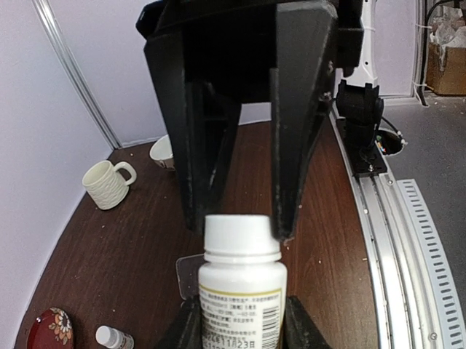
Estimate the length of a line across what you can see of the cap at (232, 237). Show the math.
True span ~ 2.3 cm
Opposite edges: (204, 237), (272, 237)
Span in the image = 272 - 204 = 68 px
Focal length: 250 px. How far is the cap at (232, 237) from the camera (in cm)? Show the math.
Depth = focal length * true span / span in the image = 250 * 2.3 / 68 = 8.5 cm
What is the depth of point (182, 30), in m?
0.080
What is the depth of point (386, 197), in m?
0.376
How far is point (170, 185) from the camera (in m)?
0.555
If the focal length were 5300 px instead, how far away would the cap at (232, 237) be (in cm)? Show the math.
Depth = focal length * true span / span in the image = 5300 * 2.3 / 68 = 179.3 cm
